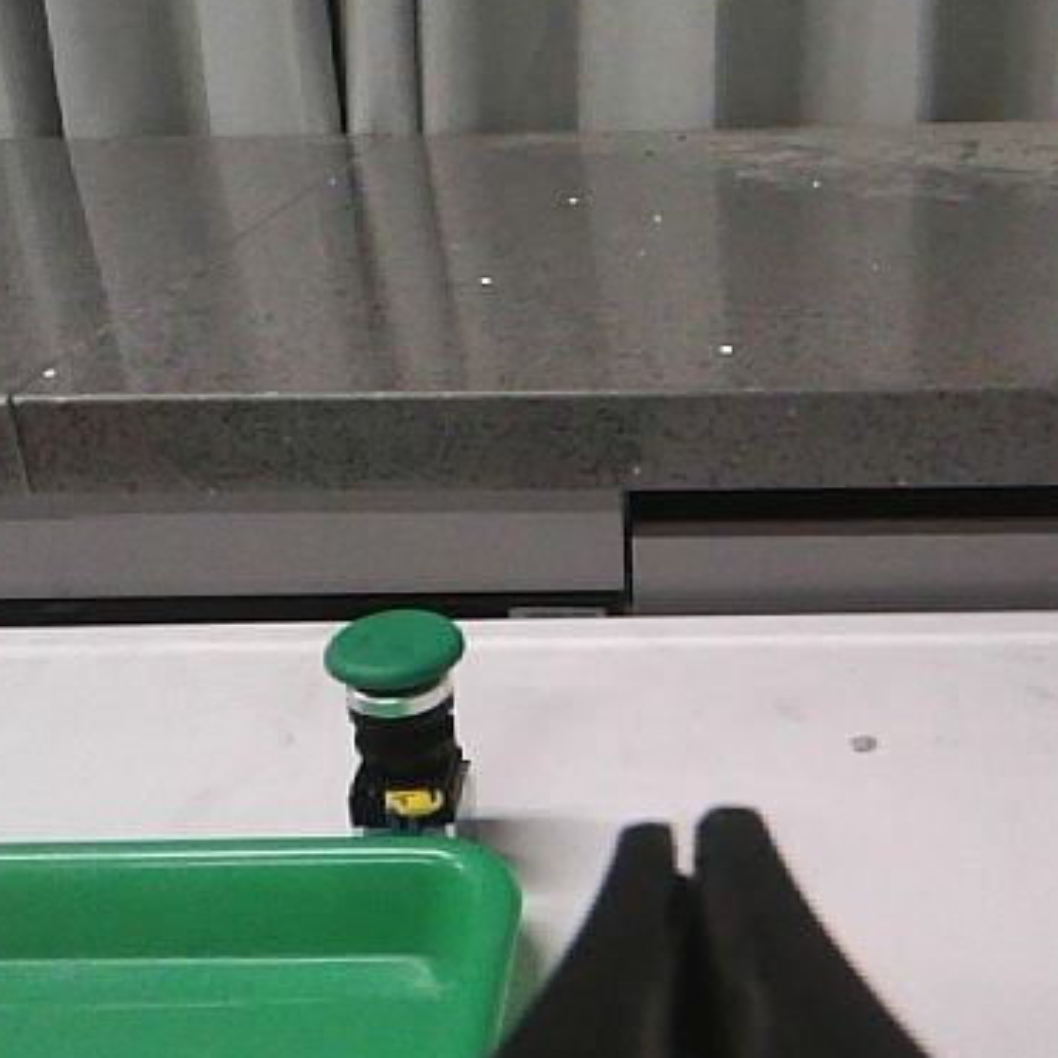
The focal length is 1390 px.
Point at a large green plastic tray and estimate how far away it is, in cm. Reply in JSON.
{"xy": [83, 1042], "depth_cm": 36.2}
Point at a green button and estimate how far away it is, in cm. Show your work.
Position in the image: (392, 650)
Edge pixels: (324, 652), (460, 652)
Size in the image = 460 - 324 = 136 px
Physical size ≈ 3.8 cm
Distance = focal length × physical size / size in the image = 1390 × 3.8 / 136 = 38.8 cm
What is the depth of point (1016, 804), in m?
0.45
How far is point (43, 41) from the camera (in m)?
1.12
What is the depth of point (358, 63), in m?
1.10
